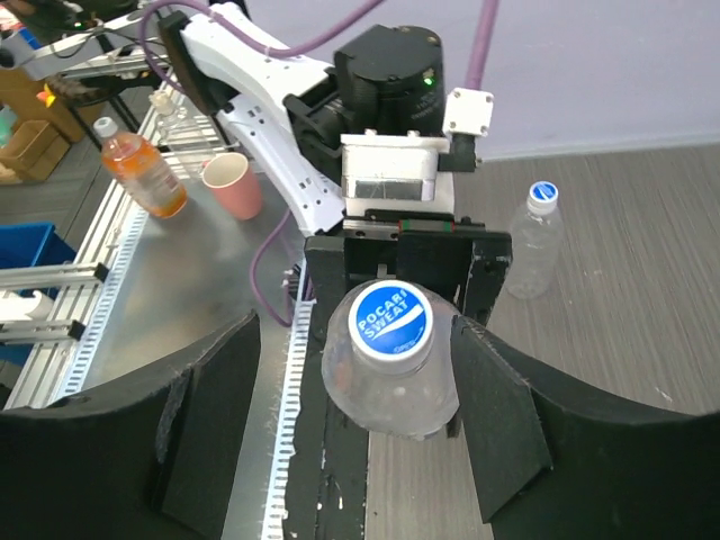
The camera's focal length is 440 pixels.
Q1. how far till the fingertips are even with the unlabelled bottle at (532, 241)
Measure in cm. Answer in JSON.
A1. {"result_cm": 28.2}

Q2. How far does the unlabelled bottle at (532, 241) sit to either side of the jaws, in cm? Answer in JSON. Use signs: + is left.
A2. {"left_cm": -20.6}

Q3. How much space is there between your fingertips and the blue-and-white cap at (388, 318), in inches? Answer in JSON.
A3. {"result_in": 0.5}

